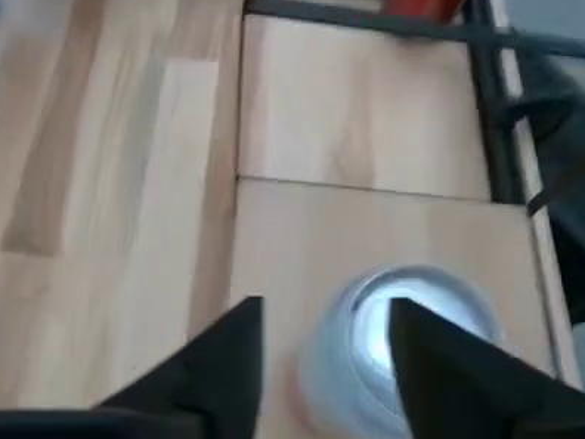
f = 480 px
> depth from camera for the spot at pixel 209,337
8 centimetres
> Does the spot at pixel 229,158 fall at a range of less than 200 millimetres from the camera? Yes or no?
no
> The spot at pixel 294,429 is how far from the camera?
25 centimetres
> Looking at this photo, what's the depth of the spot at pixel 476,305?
17 centimetres
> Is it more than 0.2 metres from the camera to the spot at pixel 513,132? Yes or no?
yes
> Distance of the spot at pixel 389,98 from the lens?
42 centimetres
